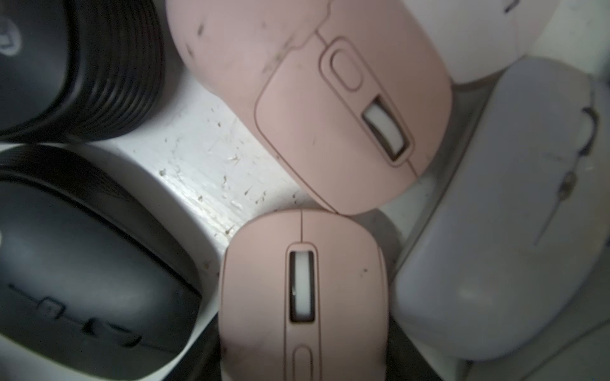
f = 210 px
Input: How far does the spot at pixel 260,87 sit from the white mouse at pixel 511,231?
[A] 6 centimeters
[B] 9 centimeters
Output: [B]
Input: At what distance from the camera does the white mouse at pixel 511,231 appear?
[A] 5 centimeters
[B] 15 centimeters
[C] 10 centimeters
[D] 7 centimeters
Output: [D]
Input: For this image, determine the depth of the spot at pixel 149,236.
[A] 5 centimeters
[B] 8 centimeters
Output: [B]
